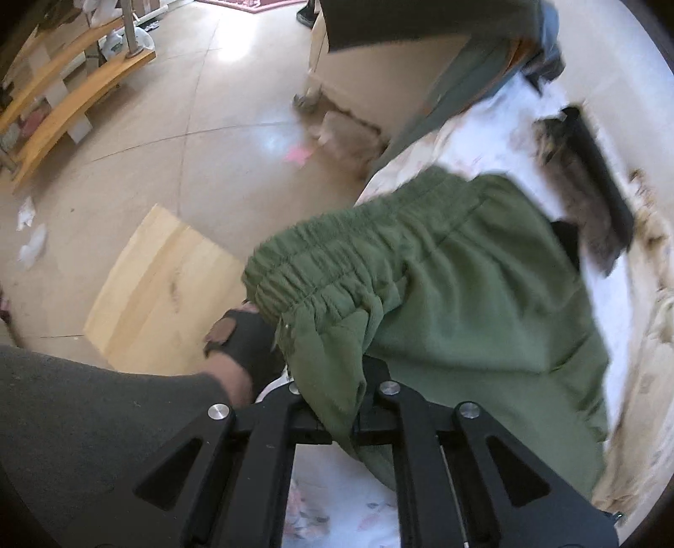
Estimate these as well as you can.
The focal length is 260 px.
From the camera's viewpoint, the closer of the olive-green elastic-waist cotton pants at pixel <442, 287> and the point at <500, 101> is the olive-green elastic-waist cotton pants at pixel <442, 287>.
Of the point at <242, 366> and the point at <222, 235>, the shallower in depth is the point at <242, 366>.
The z-distance from the camera to the black sock at pixel <244, 337> is 359 millimeters.
The segment joining the point at <242, 366> and the black sock at pixel <244, 337> has a length of 46 millimeters.
The camera is separated from the point at <361, 165> by 684 millimeters.
Looking at the point at <403, 418> and the point at <482, 306>, the camera sits closer to the point at <403, 418>.
The olive-green elastic-waist cotton pants at pixel <442, 287> and the point at <361, 165> are 627 millimeters apart.
